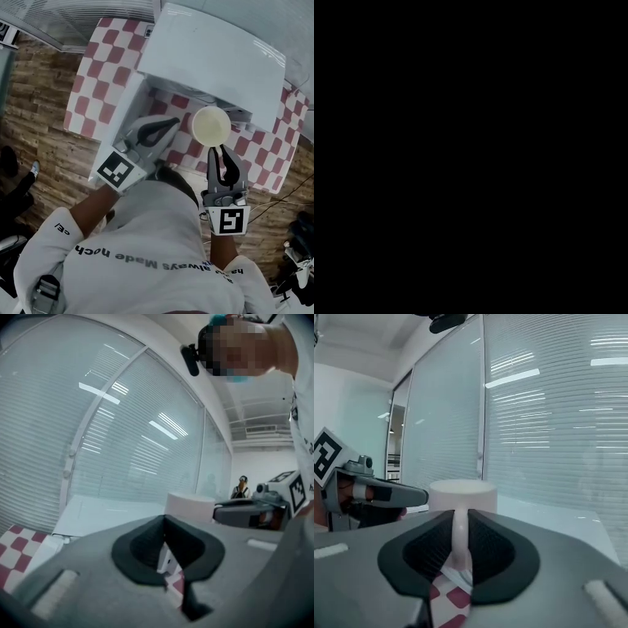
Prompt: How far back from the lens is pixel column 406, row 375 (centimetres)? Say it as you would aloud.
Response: One hundred fifty-nine centimetres

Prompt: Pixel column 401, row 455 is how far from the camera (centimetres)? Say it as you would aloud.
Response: One hundred fifty-one centimetres

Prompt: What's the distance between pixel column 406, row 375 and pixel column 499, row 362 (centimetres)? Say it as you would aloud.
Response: One hundred ninety-three centimetres

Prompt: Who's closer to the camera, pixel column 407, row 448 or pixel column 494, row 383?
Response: Pixel column 494, row 383

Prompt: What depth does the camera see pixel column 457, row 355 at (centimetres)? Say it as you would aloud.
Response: Seventy-eight centimetres

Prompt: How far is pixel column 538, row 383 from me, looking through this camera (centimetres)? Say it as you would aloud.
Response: Forty-six centimetres

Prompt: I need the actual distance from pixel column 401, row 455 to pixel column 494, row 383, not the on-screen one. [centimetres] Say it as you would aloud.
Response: One hundred forty-five centimetres

